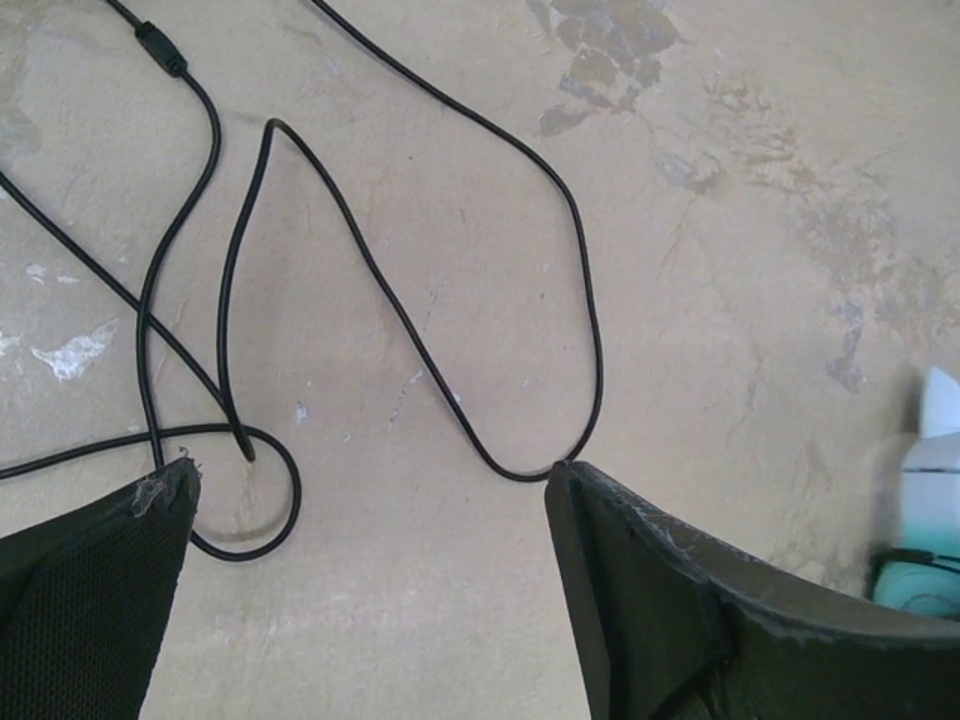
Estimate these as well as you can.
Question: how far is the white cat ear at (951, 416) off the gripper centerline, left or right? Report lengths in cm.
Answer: Roughly 34.9 centimetres right for the white cat ear at (951, 416).

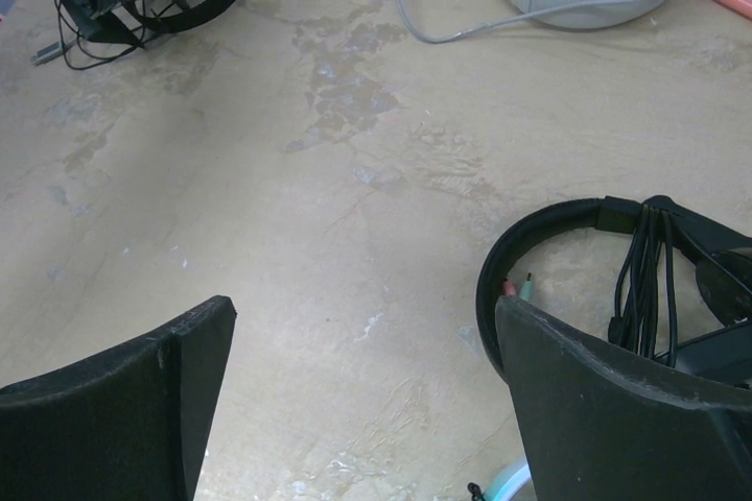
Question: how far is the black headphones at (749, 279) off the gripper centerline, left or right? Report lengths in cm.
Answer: Roughly 21.6 centimetres right for the black headphones at (749, 279).

